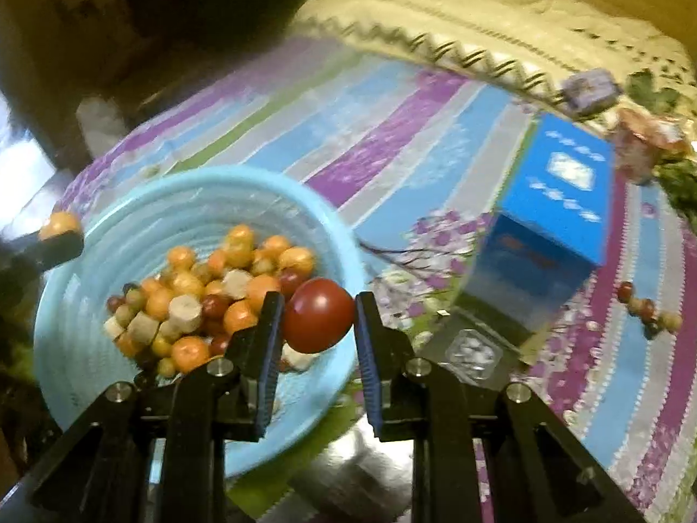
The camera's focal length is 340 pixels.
Could you tell me whether the red tomato-like fruit would fit into a gap 0.014 m wide? Return JSON. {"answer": false}
What distance separates the blue box seen at x=554, y=216 from the red tomato-like fruit seen at x=317, y=322? Answer in meters. Return JSON. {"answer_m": 0.18}
Depth-wise, which is further back, the blue box or the red tomato-like fruit? Return JSON. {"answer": "blue box"}
Depth to the striped bedsheet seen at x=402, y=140, please. Answer in meters. Return JSON. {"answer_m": 0.54}
